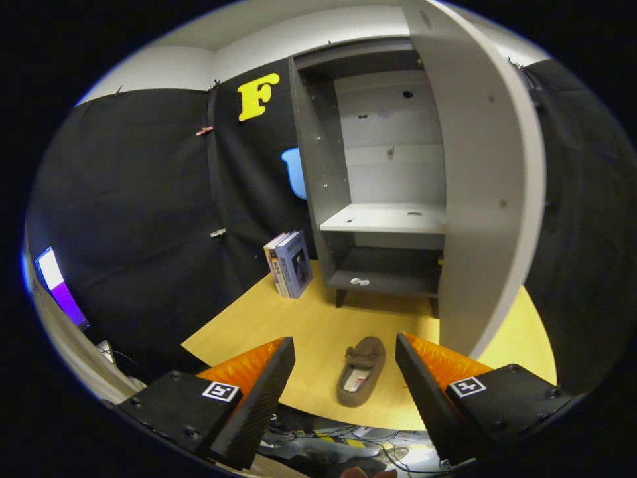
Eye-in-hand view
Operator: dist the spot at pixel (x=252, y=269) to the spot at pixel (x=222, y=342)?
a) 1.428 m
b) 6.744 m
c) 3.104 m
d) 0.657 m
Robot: d) 0.657 m
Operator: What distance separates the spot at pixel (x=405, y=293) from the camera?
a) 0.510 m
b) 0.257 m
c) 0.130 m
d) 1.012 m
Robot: a) 0.510 m
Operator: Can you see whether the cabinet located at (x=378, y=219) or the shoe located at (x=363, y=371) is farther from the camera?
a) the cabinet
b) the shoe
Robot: a) the cabinet
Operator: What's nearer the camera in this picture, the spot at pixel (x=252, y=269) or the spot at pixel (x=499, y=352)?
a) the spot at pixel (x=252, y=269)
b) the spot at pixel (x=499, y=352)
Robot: b) the spot at pixel (x=499, y=352)
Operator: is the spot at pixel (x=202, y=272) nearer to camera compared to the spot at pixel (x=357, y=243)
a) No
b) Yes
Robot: a) No
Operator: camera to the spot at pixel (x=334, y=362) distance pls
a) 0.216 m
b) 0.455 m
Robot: b) 0.455 m
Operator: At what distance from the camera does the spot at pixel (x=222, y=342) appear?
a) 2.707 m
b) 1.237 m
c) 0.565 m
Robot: c) 0.565 m
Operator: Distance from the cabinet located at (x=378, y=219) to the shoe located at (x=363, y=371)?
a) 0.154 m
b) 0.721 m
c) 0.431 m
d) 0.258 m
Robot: c) 0.431 m
